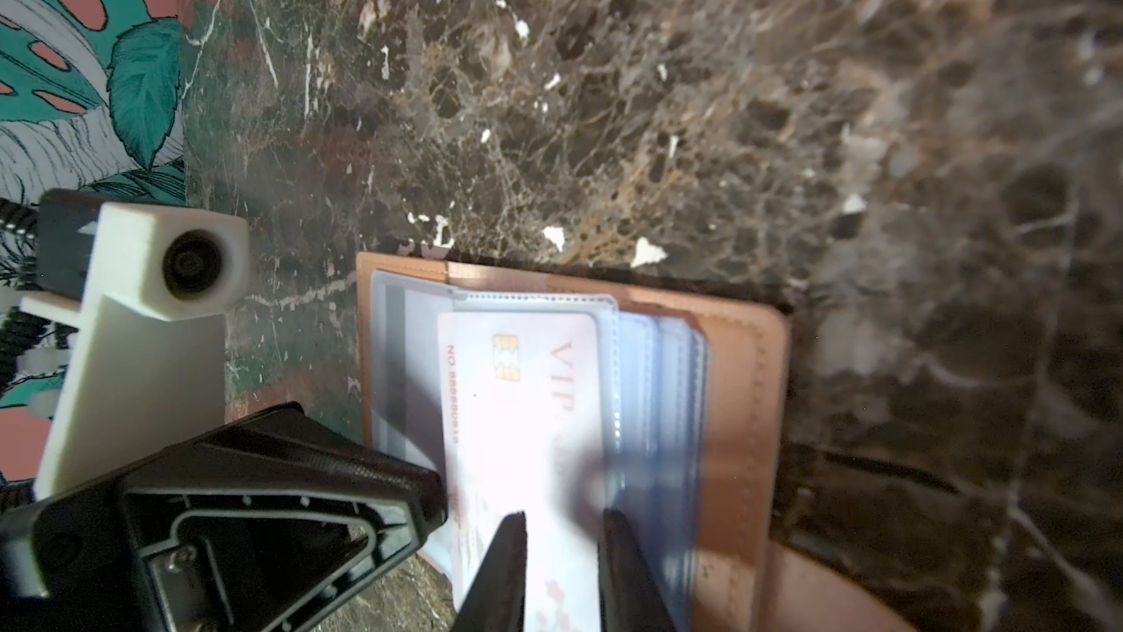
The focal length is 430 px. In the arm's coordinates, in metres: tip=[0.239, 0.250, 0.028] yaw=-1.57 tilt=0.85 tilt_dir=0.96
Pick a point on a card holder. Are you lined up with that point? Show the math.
Card holder: at (746, 424)
Going straight down, the gripper lands at: (572, 524)
Offset right in the picture ≈ 0.037 m
Offset up in the picture ≈ 0.028 m
Picture right, in the arm's axes = (cos(yaw), sin(yaw)) = (cos(-1.57), sin(-1.57)) = (0.001, -1.000)
Picture up, in the arm's axes = (-sin(yaw), cos(yaw)) = (1.000, 0.001)
Move = offset right · picture right + offset up · picture up = 0.037 · (0.001, -1.000) + 0.028 · (1.000, 0.001) = (0.028, -0.037) m
Goal = tip + move = (0.239, 0.250) + (0.028, -0.037) = (0.267, 0.213) m
Distance to move = √(0.028² + (-0.037)²) = 0.046 m
Lined up (within 0.02 m)? 0.046 ≥ 0.02, so no
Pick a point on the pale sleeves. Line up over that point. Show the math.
Pale sleeves: at (655, 399)
Going straight down, the gripper lands at: (572, 524)
Offset right in the picture ≈ 0.020 m
Offset up in the picture ≈ 0.030 m
Picture right, in the arm's axes = (cos(yaw), sin(yaw)) = (cos(-1.57), sin(-1.57)) = (0.001, -1.000)
Picture up, in the arm's axes = (-sin(yaw), cos(yaw)) = (1.000, 0.001)
Move = offset right · picture right + offset up · picture up = 0.020 · (0.001, -1.000) + 0.030 · (1.000, 0.001) = (0.030, -0.020) m
Goal = tip + move = (0.239, 0.250) + (0.030, -0.020) = (0.269, 0.230) m
Distance to move = √(0.030² + (-0.020)²) = 0.036 m
Lined up before the move (within 0.02 m)? 0.036 ≥ 0.02, so no
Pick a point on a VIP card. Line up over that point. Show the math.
VIP card: at (515, 399)
Going straight down, the gripper lands at: (572, 524)
Offset right in the picture ≈ -0.018 m
Offset up in the picture ≈ 0.024 m
Picture right, in the arm's axes = (cos(yaw), sin(yaw)) = (cos(-1.57), sin(-1.57)) = (0.001, -1.000)
Picture up, in the arm's axes = (-sin(yaw), cos(yaw)) = (1.000, 0.001)
Move = offset right · picture right + offset up · picture up = -0.018 · (0.001, -1.000) + 0.024 · (1.000, 0.001) = (0.024, 0.018) m
Goal = tip + move = (0.239, 0.250) + (0.024, 0.018) = (0.263, 0.268) m
Distance to move = √(0.024² + 0.018²) = 0.030 m
Lined up before the move (within 0.02 m)? 0.030 ≥ 0.02, so no
